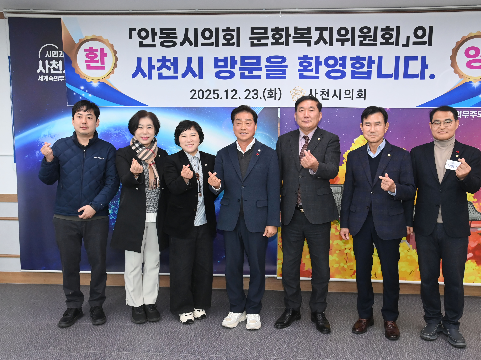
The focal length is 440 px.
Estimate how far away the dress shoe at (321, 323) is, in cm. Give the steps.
Edges: (315, 311), (325, 333)
Actual size across the line of sight ≈ 18.7 cm
Size in pixels = √((325 − 315)² + (333 − 311)²) = 24 px
Depth = focal length × actual size ÷ size in pixels = 440 × 18.7 ÷ 24 = 342.8 cm
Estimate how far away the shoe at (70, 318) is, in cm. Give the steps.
Edges: (58, 326), (80, 308)
Actual size across the line of sight ≈ 22.5 cm
Size in pixels = √((80 − 58)² + (326 − 308)²) = 28 px
Depth = focal length × actual size ÷ size in pixels = 440 × 22.5 ÷ 28 = 353.6 cm
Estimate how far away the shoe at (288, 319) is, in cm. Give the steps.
Edges: (274, 327), (300, 311)
Actual size across the line of sight ≈ 23.6 cm
Size in pixels = √((300 − 274)² + (327 − 311)²) = 31 px
Depth = focal length × actual size ÷ size in pixels = 440 × 23.6 ÷ 31 = 335.0 cm
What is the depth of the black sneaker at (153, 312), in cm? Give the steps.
Edges: (152, 304), (152, 321)
Actual size across the line of sight ≈ 14.5 cm
Size in pixels = 321 − 304 = 17 px
Depth = focal length × actual size ÷ size in pixels = 440 × 14.5 ÷ 17 = 375.3 cm
